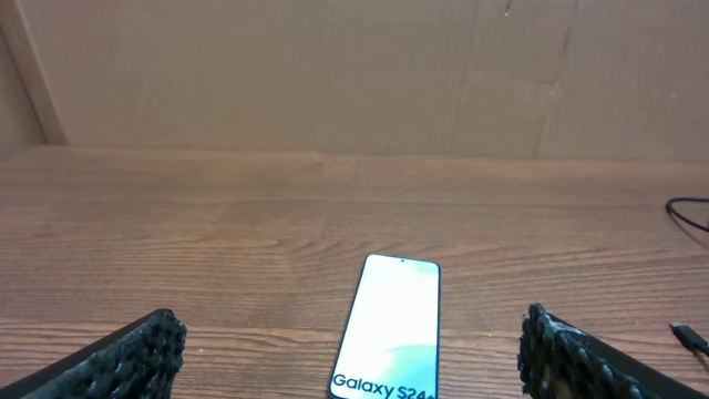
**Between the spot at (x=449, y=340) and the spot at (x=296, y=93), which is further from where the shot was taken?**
In this photo, of the spot at (x=296, y=93) and the spot at (x=449, y=340), the more distant one is the spot at (x=296, y=93).

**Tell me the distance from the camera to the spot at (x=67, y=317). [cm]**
The distance between the camera and the spot at (x=67, y=317) comes out to 30.4 cm.

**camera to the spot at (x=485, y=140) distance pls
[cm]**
From the viewpoint of this photo, the spot at (x=485, y=140) is 61.0 cm away.

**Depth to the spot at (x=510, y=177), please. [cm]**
The spot at (x=510, y=177) appears at a camera distance of 55.1 cm.

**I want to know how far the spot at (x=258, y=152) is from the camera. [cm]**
The distance between the lens and the spot at (x=258, y=152) is 61.5 cm.

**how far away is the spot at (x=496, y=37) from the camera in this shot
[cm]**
The distance between the camera and the spot at (x=496, y=37) comes out to 53.4 cm.

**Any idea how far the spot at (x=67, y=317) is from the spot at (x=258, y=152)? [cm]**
The spot at (x=67, y=317) and the spot at (x=258, y=152) sit about 36.9 cm from each other.

